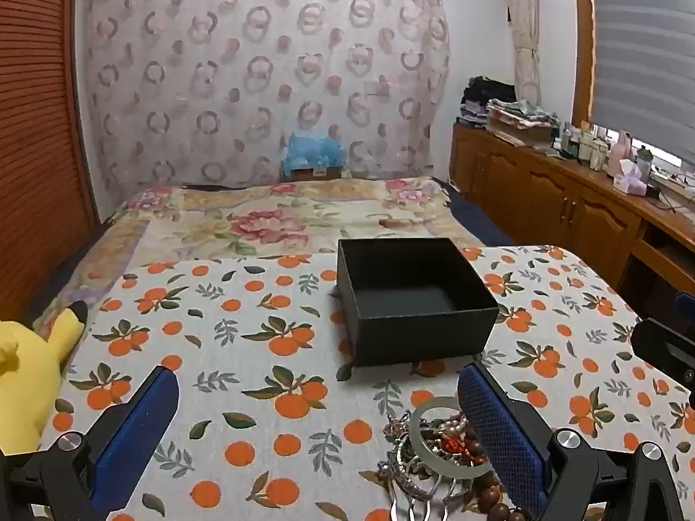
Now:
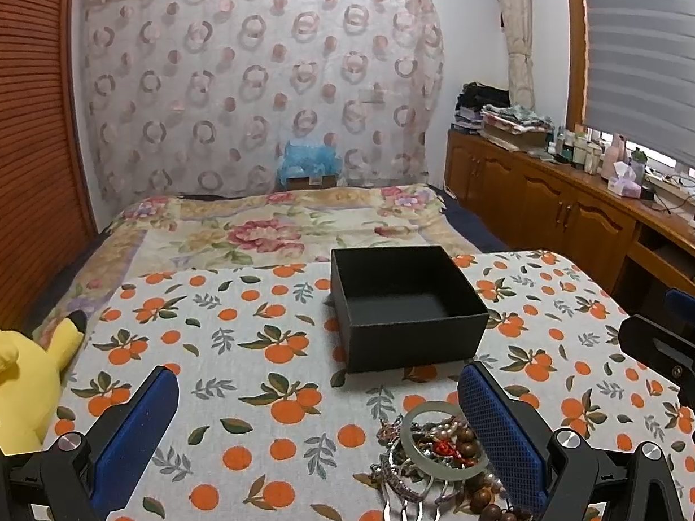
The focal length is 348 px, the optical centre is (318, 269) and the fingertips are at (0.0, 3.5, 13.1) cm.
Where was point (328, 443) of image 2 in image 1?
[333, 439]
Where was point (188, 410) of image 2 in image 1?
[190, 404]
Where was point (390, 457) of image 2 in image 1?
[397, 454]
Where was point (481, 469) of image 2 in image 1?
[489, 467]
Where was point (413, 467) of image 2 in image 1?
[421, 464]
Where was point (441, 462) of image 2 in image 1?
[450, 459]
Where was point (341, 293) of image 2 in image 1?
[348, 285]
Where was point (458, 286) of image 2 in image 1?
[466, 279]
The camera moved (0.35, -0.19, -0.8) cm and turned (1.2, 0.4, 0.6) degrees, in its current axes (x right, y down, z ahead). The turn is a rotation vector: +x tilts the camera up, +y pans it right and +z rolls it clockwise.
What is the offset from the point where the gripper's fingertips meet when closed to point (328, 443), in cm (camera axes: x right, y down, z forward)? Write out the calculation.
Same point in image 1: (333, 439)
Lens distortion: too large to triangulate
Estimated depth ≈ 23.6 cm
Right of the camera ≈ 0.7 cm
Down from the camera ≈ 13.0 cm
Offset = (right, down, depth) − fingertips = (0.7, 13.0, 23.6) − (0.0, 3.5, 13.1) = (0.7, 9.5, 10.5) cm
Between the fingers? no
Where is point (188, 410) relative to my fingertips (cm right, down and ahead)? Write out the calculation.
Same point in image 1: (190, 404)
Lens distortion: too large to triangulate
Estimated depth ≈ 25.8 cm
Right of the camera ≈ -10.8 cm
Down from the camera ≈ 11.7 cm
Offset = (right, down, depth) − fingertips = (-10.8, 11.7, 25.8) − (0.0, 3.5, 13.1) = (-10.8, 8.2, 12.7) cm
Between the fingers? no
